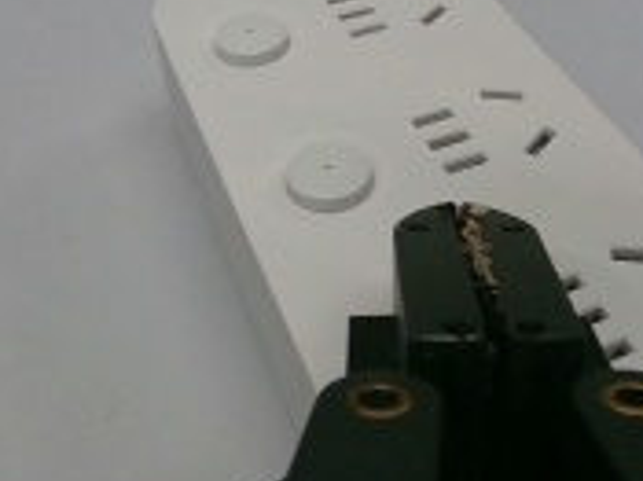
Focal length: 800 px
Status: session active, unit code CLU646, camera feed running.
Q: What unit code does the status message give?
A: The unit code given is CLU646.
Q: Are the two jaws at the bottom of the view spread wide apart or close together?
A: The jaws are close together, with only a narrow gap between them.
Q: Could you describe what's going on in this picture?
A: A dark gripper reaches in from the bottom right over a long, pale board that has raised round discs and groups of narrow slots. The board rests on a plain, light grey surface.
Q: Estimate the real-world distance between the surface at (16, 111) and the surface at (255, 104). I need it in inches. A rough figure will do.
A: ~3 inches.
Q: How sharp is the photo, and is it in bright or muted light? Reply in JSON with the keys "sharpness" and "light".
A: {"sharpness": "slightly blurry", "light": "muted"}
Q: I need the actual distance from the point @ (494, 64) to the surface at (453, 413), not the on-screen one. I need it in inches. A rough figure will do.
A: ~4 inches.
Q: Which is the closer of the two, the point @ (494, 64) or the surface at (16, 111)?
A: The point @ (494, 64).
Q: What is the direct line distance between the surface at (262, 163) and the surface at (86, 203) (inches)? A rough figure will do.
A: ~2 inches.
